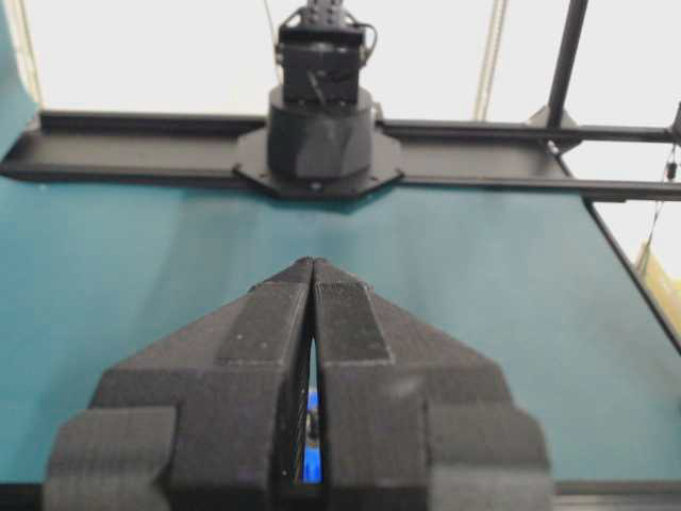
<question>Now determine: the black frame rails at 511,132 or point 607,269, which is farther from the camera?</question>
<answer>The black frame rails at 511,132 sits farther back.</answer>
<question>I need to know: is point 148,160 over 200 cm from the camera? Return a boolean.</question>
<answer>false</answer>
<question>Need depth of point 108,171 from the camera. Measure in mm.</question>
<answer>Close to 774 mm.</answer>
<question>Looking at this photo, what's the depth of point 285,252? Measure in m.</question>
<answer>About 0.657 m from the camera.</answer>
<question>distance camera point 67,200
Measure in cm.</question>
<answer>Point 67,200 sits about 73.5 cm away.</answer>
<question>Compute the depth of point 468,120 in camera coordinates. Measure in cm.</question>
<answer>It's roughly 94.3 cm from the lens.</answer>
